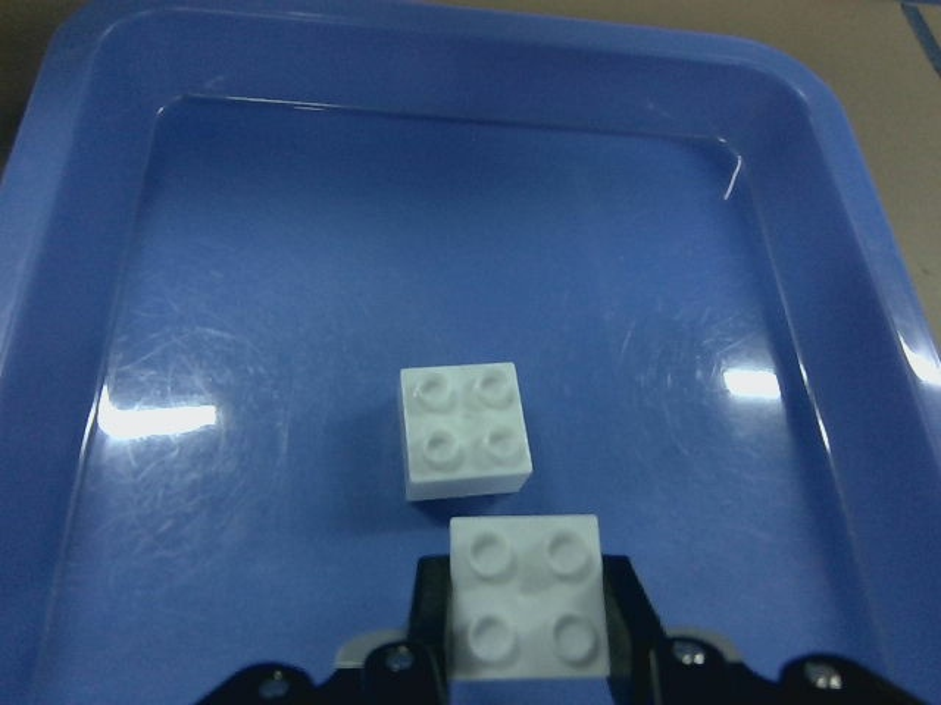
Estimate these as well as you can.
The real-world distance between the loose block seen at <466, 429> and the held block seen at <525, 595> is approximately 5.1 centimetres.
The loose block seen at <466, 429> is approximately 3.2 centimetres in width.
